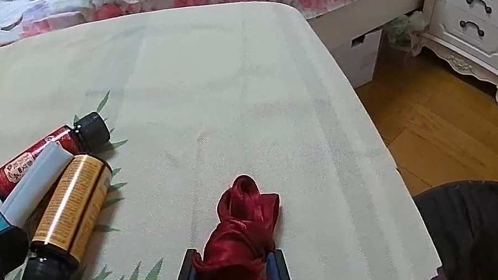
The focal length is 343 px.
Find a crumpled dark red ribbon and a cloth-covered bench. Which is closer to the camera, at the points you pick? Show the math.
Crumpled dark red ribbon: at (240, 267), depth ≈ 10.2 cm
Cloth-covered bench: at (179, 84), depth ≈ 21.9 cm
Depths: 10.2 < 21.9
Answer: crumpled dark red ribbon
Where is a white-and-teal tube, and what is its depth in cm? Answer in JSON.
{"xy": [35, 184], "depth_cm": 13.8}
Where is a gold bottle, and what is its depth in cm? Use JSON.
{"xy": [71, 210], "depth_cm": 13.4}
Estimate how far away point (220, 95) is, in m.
0.208
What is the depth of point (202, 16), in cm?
29.4
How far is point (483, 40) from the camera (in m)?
1.099
